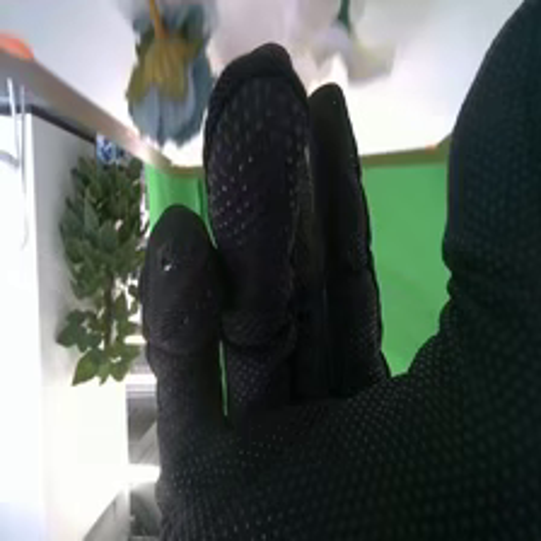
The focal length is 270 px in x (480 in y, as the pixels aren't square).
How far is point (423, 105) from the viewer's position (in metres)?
0.209

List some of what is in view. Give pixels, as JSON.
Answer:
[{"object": "pale flower", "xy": [361, 54]}, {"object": "blue flower", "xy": [172, 90]}]
